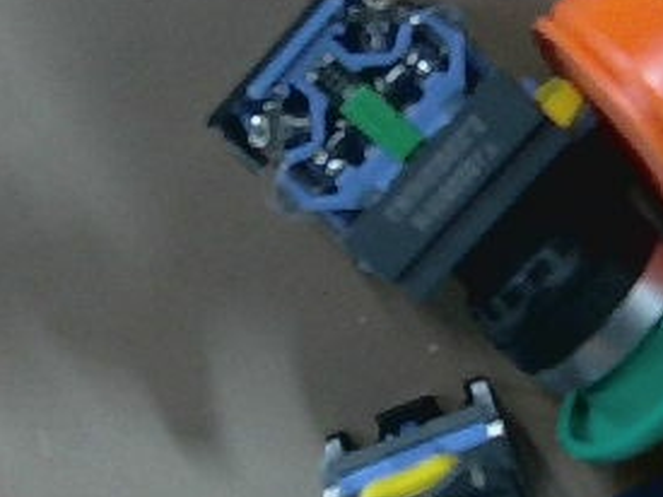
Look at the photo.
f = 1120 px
(1) Can you tell how far the surface at x=145, y=133 is from the camera? Give it in inches.
Solution: 7.1 in.
(2) Is the surface at x=34, y=131 more than 4 in from where the picture was taken? True or false?
Solution: True.
(3) Camera distance of the surface at x=348, y=133? Give it in inches.
Solution: 6.0 in.
